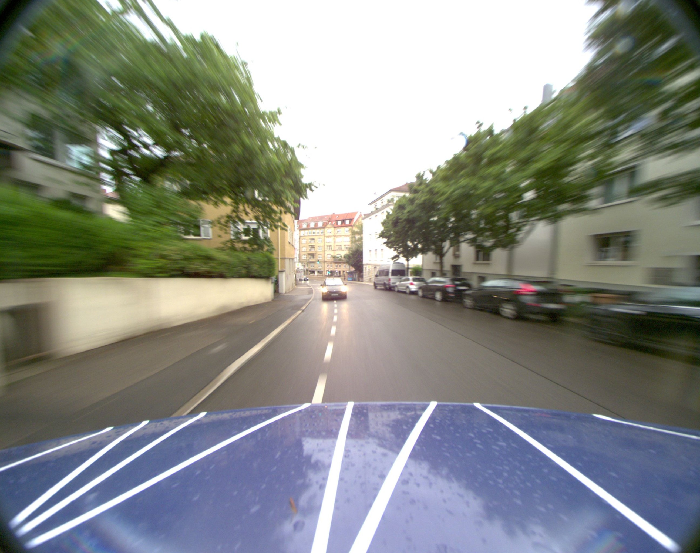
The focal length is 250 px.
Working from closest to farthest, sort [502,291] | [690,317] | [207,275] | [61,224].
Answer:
[690,317] < [61,224] < [207,275] < [502,291]

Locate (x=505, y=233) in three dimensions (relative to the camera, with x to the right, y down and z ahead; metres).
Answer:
(8.97, -2.65, 14.33)

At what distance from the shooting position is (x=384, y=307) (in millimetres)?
12197

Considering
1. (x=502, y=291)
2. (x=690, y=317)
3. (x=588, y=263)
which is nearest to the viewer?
(x=690, y=317)

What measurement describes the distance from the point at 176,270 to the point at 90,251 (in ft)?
6.10

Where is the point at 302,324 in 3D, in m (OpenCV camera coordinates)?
(-1.76, 1.62, 8.81)

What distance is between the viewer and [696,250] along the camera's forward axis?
28.1ft

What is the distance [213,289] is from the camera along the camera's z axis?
346 inches

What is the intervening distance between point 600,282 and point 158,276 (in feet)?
58.8

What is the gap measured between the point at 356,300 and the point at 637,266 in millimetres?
12963

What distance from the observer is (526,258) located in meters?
17.0

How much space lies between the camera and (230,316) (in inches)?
379

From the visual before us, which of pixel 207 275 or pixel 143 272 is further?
pixel 207 275

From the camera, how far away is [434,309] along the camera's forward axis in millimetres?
11523

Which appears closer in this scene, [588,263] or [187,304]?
[187,304]

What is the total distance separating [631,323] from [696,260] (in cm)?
809

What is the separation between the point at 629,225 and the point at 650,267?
2.01 meters

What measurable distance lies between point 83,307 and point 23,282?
70.7 inches

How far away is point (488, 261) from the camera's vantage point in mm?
20315

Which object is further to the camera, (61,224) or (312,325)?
(312,325)

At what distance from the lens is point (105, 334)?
16.3 feet

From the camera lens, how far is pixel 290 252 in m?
24.4

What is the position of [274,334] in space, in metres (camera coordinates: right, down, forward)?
(-2.13, 1.53, 6.83)
